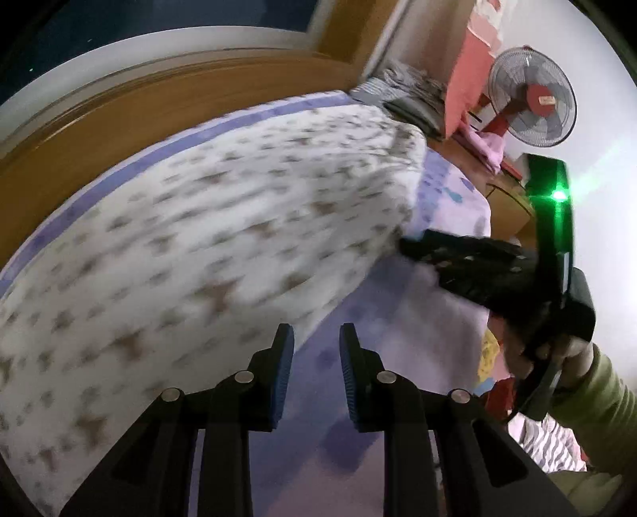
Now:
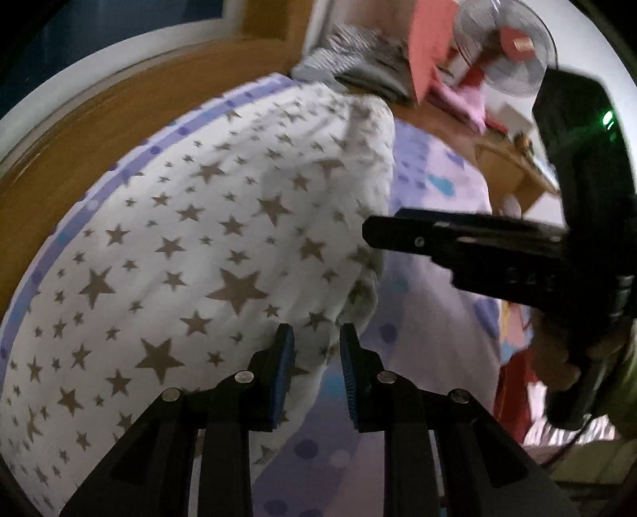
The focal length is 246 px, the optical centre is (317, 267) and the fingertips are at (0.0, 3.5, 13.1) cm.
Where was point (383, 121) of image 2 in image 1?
[419, 143]
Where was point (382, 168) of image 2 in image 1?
[415, 171]
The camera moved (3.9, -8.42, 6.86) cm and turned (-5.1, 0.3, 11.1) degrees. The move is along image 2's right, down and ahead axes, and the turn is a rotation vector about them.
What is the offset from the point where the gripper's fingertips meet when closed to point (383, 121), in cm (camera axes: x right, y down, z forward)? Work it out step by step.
Match in image 1: (419, 143)
Lens distortion: too large to triangulate
Estimated depth ≈ 24.9 cm
Right of the camera ≈ 7.9 cm
Down from the camera ≈ -17.4 cm
Offset = (right, down, depth) − fingertips = (7.9, -17.4, 24.9) − (0.0, 3.5, 13.1) = (7.9, -20.9, 11.8) cm
Would closing now pinch that exact spot? no
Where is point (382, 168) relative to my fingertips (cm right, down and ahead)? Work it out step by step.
Match in image 1: (415, 171)
Lens distortion: too large to triangulate
Estimated depth ≈ 21.2 cm
Right of the camera ≈ 6.0 cm
Down from the camera ≈ -9.3 cm
Offset = (right, down, depth) − fingertips = (6.0, -9.3, 21.2) − (0.0, 3.5, 13.1) = (6.0, -12.8, 8.1) cm
Would closing now pinch that exact spot? no
